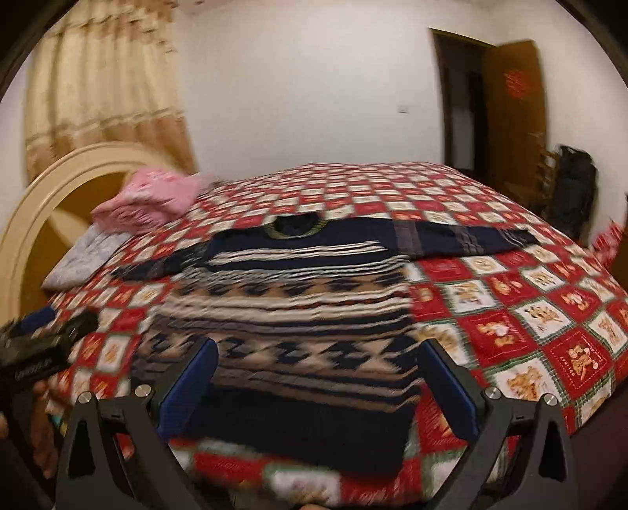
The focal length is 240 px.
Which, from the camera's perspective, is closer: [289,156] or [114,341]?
[114,341]

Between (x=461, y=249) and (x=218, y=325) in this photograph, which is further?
(x=461, y=249)

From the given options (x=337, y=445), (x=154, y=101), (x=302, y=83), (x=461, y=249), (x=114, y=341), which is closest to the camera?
(x=337, y=445)

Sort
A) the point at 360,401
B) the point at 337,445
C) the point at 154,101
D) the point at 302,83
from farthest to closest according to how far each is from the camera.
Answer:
the point at 302,83 → the point at 154,101 → the point at 360,401 → the point at 337,445

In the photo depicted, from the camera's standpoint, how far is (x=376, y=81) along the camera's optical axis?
1.668 m

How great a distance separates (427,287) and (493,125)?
2.851 meters

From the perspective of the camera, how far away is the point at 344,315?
0.329m

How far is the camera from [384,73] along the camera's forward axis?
63.80 inches

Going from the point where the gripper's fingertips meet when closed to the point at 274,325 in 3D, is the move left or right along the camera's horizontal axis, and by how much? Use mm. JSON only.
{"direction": "left", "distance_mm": 59}

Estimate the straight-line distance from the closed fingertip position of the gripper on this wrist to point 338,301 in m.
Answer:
0.227

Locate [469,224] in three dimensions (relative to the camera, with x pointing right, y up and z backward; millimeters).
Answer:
(410, 121, -538)

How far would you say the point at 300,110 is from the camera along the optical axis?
178.7 cm

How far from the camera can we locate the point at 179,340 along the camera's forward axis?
1.049 ft

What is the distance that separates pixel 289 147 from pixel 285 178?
0.904m

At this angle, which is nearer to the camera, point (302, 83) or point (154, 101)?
point (154, 101)

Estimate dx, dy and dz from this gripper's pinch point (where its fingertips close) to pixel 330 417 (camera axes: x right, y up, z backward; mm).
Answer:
(14, -115, -85)

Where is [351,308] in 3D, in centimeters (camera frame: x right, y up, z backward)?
(5.1, -5.5, -33.8)

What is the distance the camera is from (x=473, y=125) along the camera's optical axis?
2.901m

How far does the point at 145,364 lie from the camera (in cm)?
28.3

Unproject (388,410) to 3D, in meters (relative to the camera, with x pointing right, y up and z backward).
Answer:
(0.075, -0.144, -0.208)

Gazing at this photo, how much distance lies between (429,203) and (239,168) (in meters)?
1.820

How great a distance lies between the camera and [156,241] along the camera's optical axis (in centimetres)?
72.8

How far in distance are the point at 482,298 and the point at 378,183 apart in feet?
2.482

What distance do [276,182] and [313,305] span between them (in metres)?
1.015

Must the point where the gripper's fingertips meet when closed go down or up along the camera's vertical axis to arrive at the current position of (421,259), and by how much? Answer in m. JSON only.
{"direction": "up", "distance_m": 0.056}

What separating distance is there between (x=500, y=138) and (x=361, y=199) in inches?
94.97

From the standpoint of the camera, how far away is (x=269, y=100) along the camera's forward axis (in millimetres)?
1706
